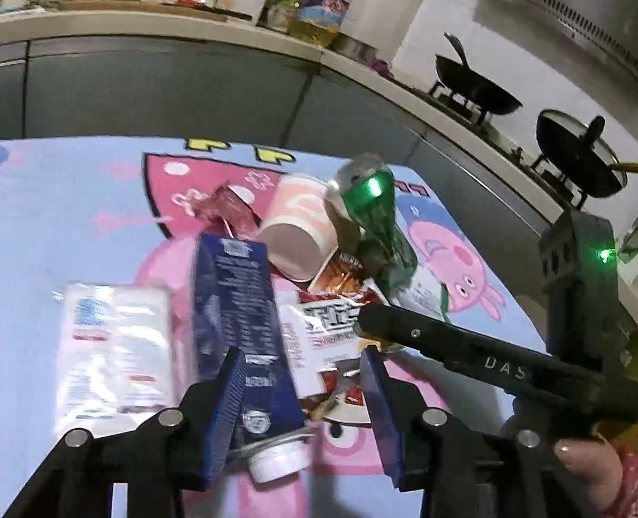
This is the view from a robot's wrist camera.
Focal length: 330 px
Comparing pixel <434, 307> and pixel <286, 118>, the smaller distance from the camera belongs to pixel <434, 307>.
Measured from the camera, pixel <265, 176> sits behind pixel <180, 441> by 29.0 centimetres.
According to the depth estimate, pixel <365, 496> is 16.0 centimetres from the camera.
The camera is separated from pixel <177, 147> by 33.3 centimetres.
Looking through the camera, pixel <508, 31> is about 87.1 centimetres away.
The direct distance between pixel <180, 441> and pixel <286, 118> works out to 98.8 centimetres.
